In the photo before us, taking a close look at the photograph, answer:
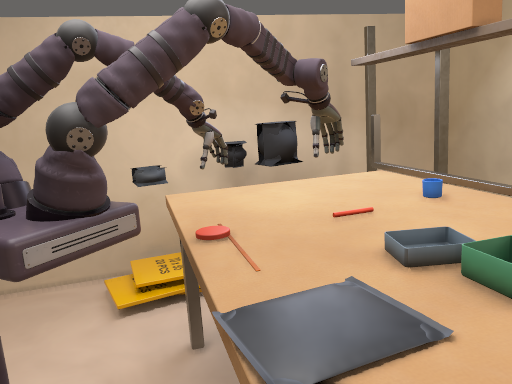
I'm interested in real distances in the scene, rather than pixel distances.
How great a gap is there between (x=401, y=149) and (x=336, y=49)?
951 mm

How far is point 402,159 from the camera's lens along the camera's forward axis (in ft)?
11.351

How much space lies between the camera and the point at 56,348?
2.088m

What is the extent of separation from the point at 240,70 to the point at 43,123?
1320mm

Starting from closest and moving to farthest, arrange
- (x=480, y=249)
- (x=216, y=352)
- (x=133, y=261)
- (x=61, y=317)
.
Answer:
(x=480, y=249), (x=216, y=352), (x=61, y=317), (x=133, y=261)

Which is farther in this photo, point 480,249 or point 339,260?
point 339,260

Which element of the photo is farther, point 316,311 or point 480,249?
point 480,249

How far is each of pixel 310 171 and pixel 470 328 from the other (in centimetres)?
261.8

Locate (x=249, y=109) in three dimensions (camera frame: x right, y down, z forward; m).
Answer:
(-0.046, -0.582, 3.047)

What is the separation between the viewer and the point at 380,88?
3.303 metres

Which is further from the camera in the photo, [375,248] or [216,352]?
[216,352]

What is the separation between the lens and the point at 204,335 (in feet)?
6.943

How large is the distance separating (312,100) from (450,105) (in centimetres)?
267.3

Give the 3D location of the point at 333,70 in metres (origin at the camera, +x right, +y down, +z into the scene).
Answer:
(0.570, -0.893, 3.173)

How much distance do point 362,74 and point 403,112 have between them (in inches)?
18.38

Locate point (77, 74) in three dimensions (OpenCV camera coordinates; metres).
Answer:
(-1.119, -0.737, 2.707)

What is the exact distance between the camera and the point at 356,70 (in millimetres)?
3224

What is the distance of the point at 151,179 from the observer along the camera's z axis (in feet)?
7.306

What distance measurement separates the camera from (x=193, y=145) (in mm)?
2980

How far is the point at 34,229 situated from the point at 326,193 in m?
1.166

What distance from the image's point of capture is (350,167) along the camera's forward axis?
10.967 ft

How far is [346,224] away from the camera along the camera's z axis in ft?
4.182

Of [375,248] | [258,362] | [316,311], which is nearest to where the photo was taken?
[258,362]
